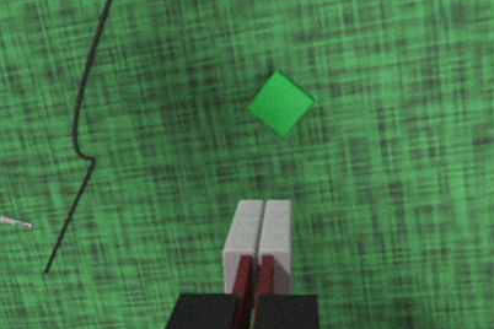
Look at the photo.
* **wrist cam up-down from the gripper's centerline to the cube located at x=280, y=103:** Up 2.7 cm
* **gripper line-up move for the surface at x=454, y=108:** Right 12.8 cm, up 2.0 cm
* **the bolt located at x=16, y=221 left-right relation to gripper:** Left
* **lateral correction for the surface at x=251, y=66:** Left
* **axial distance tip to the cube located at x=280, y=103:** 11.2 cm
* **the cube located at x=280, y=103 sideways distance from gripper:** Right 0.2 cm
